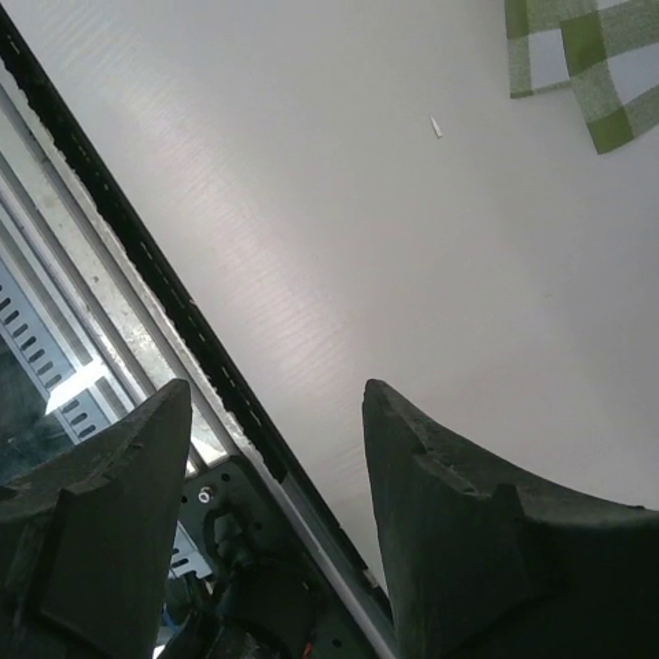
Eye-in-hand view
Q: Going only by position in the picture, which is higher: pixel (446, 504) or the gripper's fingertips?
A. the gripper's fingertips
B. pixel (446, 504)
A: A
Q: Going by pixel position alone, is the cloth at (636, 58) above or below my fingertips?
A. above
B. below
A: A
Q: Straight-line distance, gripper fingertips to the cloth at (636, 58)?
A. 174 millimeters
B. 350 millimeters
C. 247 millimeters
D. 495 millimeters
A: C
